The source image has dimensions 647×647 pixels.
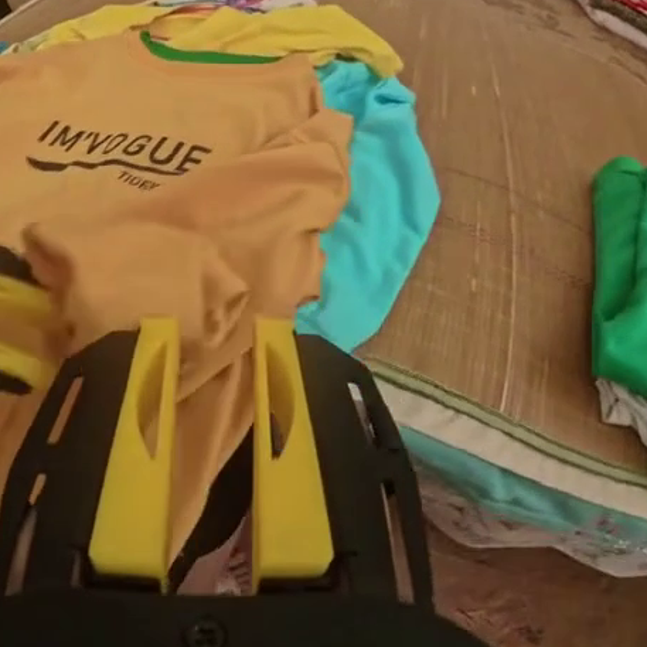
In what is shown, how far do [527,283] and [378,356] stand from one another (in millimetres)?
192

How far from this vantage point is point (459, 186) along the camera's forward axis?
447 millimetres

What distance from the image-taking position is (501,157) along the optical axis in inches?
19.34

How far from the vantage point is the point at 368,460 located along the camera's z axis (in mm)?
80

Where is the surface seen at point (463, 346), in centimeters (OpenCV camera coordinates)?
(12.4, 1.9, 34.8)

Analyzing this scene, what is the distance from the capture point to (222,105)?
35.3 cm

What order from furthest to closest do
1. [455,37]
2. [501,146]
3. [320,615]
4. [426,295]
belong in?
[455,37]
[501,146]
[426,295]
[320,615]

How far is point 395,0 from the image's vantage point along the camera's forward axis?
0.74 m

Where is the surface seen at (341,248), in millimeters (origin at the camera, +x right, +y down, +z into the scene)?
(17, -64, 347)

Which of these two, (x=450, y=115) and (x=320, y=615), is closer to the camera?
(x=320, y=615)

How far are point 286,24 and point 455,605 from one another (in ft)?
3.50

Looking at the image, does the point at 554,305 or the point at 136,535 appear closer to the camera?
the point at 136,535

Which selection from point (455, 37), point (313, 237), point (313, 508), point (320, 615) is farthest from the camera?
point (455, 37)

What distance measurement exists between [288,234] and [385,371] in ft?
0.44

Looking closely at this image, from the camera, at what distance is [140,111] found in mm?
351

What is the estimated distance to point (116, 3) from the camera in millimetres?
689

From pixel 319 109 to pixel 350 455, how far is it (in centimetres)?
37.7

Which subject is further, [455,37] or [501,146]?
[455,37]

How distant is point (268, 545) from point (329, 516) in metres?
0.01

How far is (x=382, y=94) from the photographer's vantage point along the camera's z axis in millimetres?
452

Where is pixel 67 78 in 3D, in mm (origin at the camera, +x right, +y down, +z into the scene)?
(-301, -319, 372)

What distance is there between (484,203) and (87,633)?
1.613 ft

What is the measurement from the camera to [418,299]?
36.1 centimetres
